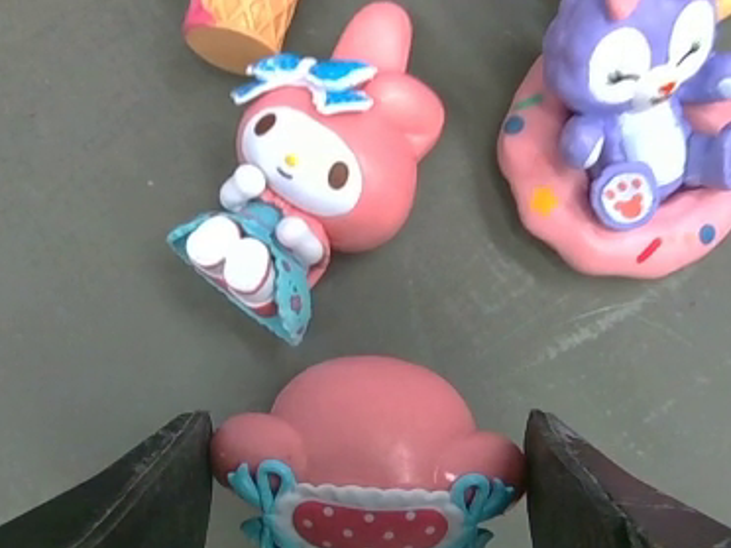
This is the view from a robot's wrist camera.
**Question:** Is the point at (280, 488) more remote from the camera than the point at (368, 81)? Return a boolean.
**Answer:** False

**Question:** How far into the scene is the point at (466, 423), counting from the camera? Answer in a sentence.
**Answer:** The point at (466, 423) has a depth from the camera of 139 millimetres.

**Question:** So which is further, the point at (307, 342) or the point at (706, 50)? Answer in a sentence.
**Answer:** Out of the point at (307, 342) and the point at (706, 50), the one further from the camera is the point at (307, 342).

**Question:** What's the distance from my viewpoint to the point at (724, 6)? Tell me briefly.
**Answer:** The point at (724, 6) sits 195 millimetres from the camera.

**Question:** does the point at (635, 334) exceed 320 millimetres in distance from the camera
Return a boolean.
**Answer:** False

